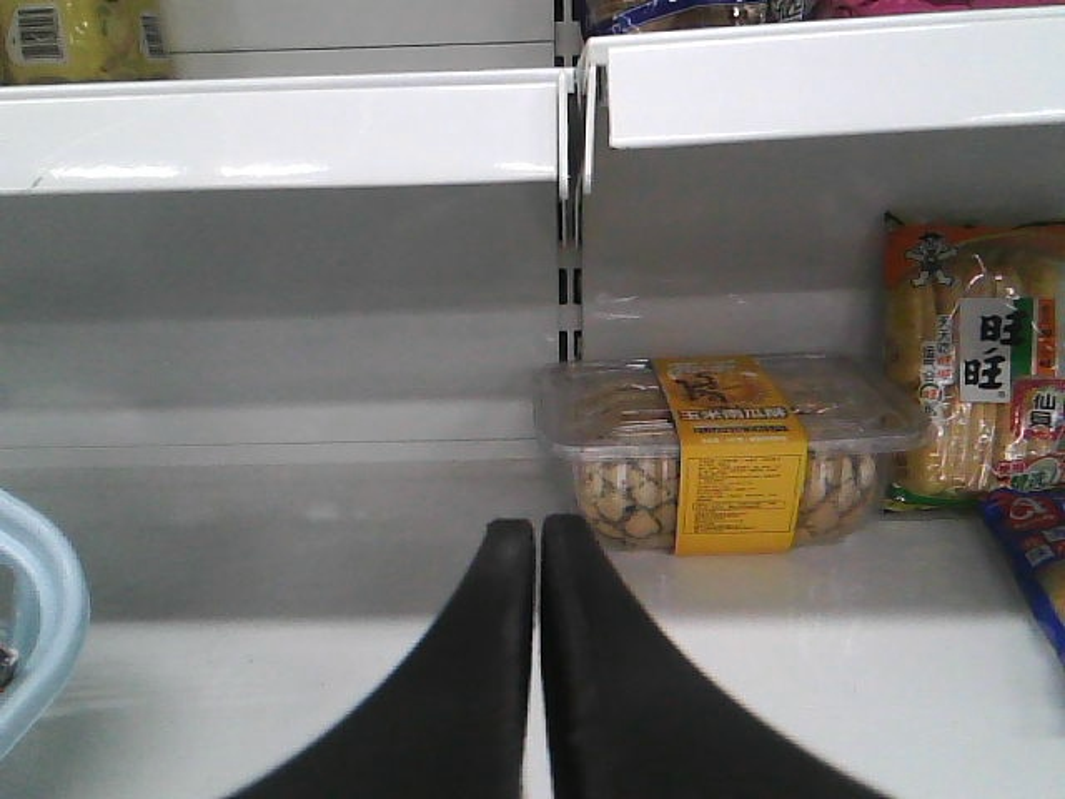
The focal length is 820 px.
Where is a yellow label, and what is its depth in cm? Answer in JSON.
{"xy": [741, 433], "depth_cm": 48.7}
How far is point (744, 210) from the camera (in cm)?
58.7
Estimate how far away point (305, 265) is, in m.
0.617
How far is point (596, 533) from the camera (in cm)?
53.3
